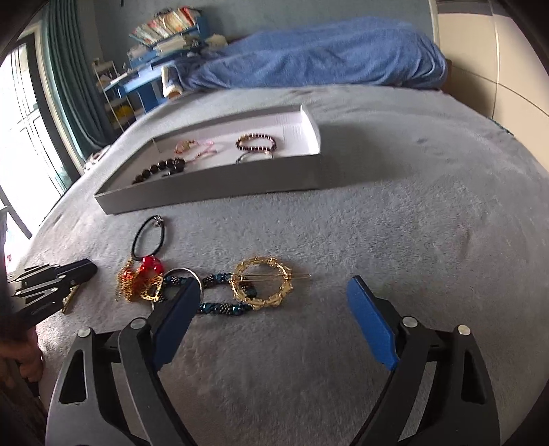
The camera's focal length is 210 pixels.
### Which would the camera see as farther away: the point at (x=350, y=67) or the point at (x=279, y=257)?
A. the point at (x=350, y=67)
B. the point at (x=279, y=257)
A

### How far does the camera sit from the point at (x=368, y=358)?
A. 43 mm
B. 179 mm
C. 364 mm
D. 88 mm
D

### How far is the point at (x=279, y=257) located from the point at (x=255, y=191)?
A. 115 mm
B. 55 mm
C. 79 mm
C

### Can you tell how far the point at (x=255, y=191) is from the camera?
A. 201 mm
B. 115 mm
A

### Checking: how far is the point at (x=434, y=183) from my camera right now?
A. 178 mm
B. 116 mm
A

### Please compare the point at (x=440, y=249) and the point at (x=303, y=350) and say which is nearer to the camera.
A. the point at (x=440, y=249)
B. the point at (x=303, y=350)
B

